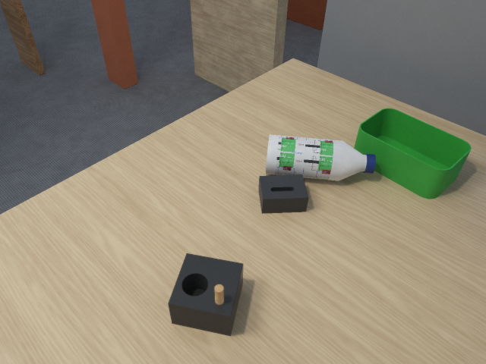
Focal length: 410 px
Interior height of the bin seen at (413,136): 5.6 cm
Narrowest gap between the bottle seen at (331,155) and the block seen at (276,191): 0.7 cm
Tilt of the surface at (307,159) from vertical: 35 degrees
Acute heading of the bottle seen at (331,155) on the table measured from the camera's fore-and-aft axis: 84 degrees
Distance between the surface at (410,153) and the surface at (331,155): 17.9 cm
